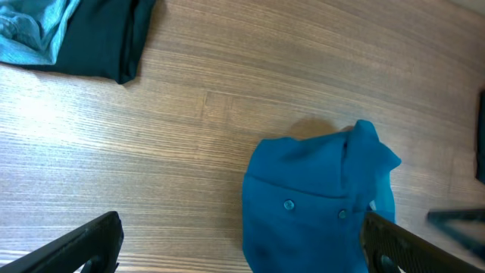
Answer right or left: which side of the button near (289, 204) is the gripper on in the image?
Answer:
Left
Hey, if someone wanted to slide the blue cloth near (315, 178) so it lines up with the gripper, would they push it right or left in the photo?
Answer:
Left
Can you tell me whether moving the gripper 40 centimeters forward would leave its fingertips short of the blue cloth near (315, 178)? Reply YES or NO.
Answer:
NO
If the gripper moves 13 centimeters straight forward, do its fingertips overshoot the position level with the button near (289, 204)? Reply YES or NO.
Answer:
NO
